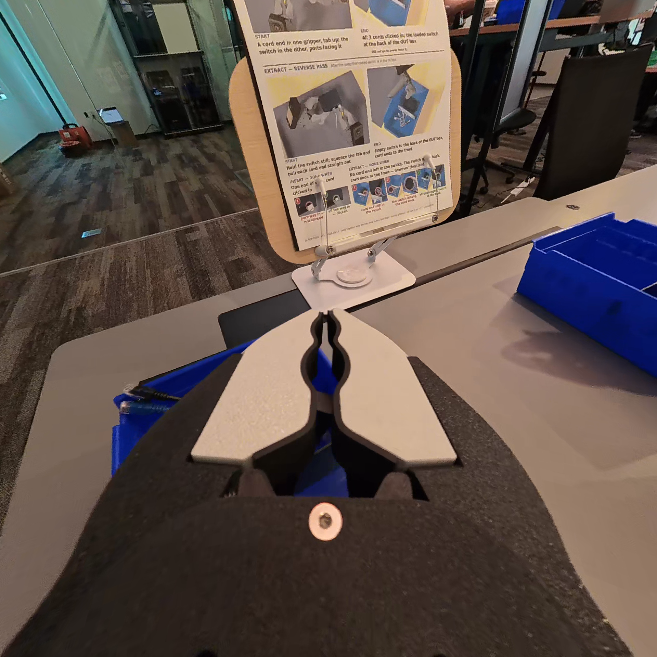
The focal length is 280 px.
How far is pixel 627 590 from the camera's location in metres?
0.24

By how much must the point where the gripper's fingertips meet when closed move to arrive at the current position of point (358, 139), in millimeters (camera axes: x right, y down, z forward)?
(41, -249, 230)

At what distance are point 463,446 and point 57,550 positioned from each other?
0.42 m

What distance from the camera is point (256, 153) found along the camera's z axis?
0.34 m

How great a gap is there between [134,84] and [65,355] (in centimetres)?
691.4

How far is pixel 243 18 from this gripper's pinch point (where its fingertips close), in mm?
366

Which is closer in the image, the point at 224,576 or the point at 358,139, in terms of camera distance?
the point at 224,576

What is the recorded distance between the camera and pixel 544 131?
2.55 metres

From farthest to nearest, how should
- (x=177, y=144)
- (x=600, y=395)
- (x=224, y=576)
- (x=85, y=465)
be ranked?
(x=177, y=144)
(x=600, y=395)
(x=85, y=465)
(x=224, y=576)

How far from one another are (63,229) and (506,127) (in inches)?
159.64

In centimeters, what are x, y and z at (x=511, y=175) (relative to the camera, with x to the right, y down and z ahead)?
(181.5, -152.3, 273.5)

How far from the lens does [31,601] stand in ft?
0.83

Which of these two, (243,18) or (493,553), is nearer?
(493,553)

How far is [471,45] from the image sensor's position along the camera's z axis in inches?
58.33

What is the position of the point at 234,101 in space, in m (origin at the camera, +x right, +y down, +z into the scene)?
(-0.106, -0.256, 0.311)

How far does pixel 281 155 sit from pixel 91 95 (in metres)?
7.16

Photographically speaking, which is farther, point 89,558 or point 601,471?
point 601,471

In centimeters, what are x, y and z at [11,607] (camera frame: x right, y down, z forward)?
(-28.8, 25.3, 25.1)

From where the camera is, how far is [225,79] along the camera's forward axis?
494.0 cm

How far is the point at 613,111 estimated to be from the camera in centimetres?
102.9

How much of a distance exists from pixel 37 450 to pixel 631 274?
97.1 cm

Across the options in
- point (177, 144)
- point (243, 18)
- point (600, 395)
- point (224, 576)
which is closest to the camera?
point (224, 576)

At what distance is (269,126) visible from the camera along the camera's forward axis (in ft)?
1.08

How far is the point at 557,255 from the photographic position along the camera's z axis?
1.403ft

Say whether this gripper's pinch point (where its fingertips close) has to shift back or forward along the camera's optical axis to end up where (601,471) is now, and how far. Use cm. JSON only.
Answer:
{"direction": "forward", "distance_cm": 15.8}

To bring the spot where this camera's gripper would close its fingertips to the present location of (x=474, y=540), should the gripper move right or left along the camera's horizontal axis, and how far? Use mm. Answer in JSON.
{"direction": "right", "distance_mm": 26}

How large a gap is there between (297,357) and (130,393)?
0.27m
